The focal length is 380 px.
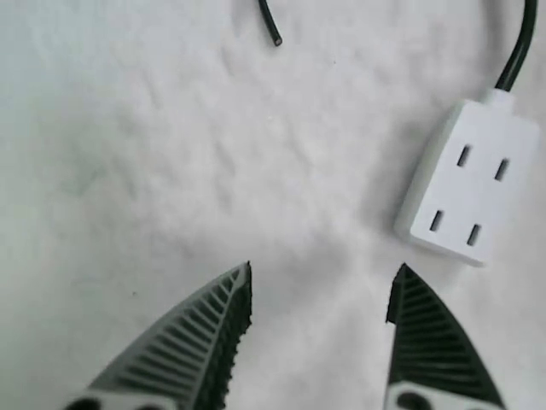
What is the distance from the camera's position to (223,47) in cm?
15.8

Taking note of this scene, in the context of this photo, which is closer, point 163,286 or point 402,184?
point 402,184

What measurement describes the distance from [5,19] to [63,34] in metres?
0.035

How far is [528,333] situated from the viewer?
0.135m

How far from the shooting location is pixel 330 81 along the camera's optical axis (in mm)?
149

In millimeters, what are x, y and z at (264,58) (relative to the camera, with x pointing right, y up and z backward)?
(-4, 59, -154)

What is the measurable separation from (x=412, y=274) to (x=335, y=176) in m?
0.048

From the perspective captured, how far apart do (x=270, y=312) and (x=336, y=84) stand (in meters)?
0.093

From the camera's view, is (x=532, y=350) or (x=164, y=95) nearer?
(x=532, y=350)

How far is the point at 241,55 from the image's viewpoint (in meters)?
0.156

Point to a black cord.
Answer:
(515, 50)

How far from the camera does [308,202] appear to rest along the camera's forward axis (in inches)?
5.94

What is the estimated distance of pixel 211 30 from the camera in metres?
0.159

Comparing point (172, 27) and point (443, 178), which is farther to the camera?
point (172, 27)

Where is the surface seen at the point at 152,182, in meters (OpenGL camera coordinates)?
(-0.052, 0.010, -0.165)

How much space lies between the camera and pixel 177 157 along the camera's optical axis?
16.2cm

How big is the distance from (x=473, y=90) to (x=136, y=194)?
139 millimetres

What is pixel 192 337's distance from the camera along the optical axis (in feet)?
0.308
